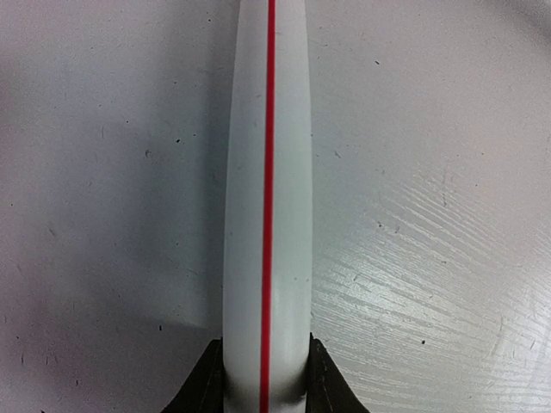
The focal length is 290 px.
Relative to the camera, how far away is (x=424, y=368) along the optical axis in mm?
94

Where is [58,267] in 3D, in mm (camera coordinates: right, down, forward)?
(-88, 28, 99)

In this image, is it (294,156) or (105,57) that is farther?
(105,57)

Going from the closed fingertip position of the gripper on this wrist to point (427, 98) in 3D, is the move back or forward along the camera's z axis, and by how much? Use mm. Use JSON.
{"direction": "forward", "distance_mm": 20}

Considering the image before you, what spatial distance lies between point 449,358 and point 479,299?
0.03m

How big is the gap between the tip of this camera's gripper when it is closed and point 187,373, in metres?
0.03

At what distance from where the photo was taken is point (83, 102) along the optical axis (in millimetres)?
111

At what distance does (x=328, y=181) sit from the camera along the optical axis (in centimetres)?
10.6

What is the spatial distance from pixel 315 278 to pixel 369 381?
4.8 centimetres

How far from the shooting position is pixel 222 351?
0.285ft

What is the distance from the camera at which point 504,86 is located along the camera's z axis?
117 millimetres

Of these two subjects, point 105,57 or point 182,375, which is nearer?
point 182,375

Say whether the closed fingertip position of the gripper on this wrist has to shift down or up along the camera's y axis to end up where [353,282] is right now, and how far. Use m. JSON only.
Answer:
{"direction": "up", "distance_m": 0.022}

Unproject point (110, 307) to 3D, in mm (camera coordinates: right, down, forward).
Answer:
(-61, 41, 97)

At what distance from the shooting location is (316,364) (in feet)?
0.27

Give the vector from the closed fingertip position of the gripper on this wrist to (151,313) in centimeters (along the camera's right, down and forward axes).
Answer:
(-4.3, -1.0, 0.4)

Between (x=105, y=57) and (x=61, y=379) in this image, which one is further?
(x=105, y=57)

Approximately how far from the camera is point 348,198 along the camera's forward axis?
0.10 metres

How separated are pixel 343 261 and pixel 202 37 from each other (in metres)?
0.11

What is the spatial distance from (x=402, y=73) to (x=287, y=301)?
10.8 cm

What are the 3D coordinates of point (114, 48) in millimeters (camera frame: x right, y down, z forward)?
(-75, -74, 116)

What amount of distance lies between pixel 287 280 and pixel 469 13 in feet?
0.62

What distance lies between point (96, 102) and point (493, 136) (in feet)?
0.61

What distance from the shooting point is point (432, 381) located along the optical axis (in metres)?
0.09

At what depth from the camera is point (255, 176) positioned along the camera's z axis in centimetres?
9.2
